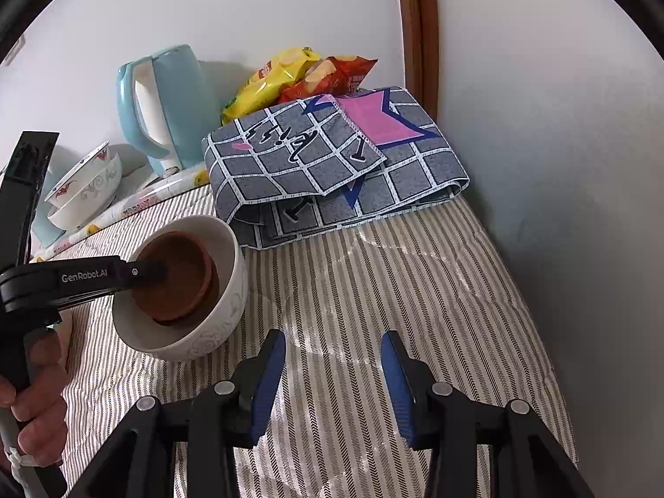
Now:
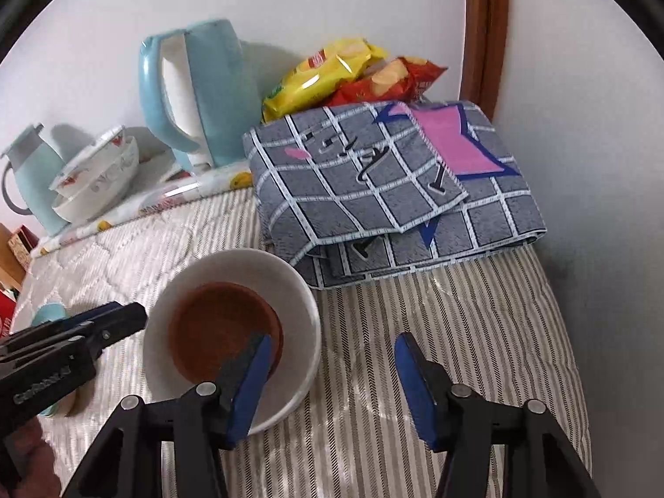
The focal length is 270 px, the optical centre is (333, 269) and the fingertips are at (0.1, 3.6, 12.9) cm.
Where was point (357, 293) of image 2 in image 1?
[289, 250]
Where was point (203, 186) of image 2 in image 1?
[173, 186]
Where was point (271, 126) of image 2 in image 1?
[222, 129]
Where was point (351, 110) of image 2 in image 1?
[285, 107]
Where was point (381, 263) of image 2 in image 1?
[309, 224]
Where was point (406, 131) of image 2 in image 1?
[331, 116]
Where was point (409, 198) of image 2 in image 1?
[333, 169]
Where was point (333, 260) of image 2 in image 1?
[269, 225]
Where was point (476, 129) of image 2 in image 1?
[397, 105]
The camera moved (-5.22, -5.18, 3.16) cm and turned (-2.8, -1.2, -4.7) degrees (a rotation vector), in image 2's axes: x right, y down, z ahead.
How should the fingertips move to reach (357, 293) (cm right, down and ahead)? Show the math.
Match in image 1: (289, 250)
Lens distortion: small
Corrected for the turn = (289, 250) rotated by (2.8, 1.2, 4.7) degrees = (297, 233)
Disparity in x = 297 - 357 = -60 px
Pixels from centre = 297 - 333 = -36 px
Depth = (focal length * move right - pixels from centre * move ahead) / disparity = (270 * (-5.22) - (-36) * 3.16) / (-60) = (-1409.4 - (-113.76)) / (-60) = -1295.64 / (-60) = 21.6 cm
Right of the camera = (x - centre x) * depth / focal length = (357 - 333) * 21.6 / 270 = 1.9 cm
Down from the camera = (y - centre y) * depth / focal length = (293 - 269) * 21.6 / 270 = 1.9 cm
Offset = (right, down, depth) - fingertips = (1.9, 1.9, 21.6) - (0.1, 3.6, 12.9) = (1.8, -1.7, 8.7) cm
Between the fingers? no
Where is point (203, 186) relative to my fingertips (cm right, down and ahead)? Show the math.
Match in image 1: (173, 186)
Lens distortion: too large to triangulate
Depth: about 28.4 cm
Right of the camera: about -15.4 cm
Down from the camera: about -9.8 cm
Offset = (right, down, depth) - fingertips = (-15.4, -9.8, 28.4) - (0.1, 3.6, 12.9) = (-15.5, -13.4, 15.5) cm
Between the fingers? no
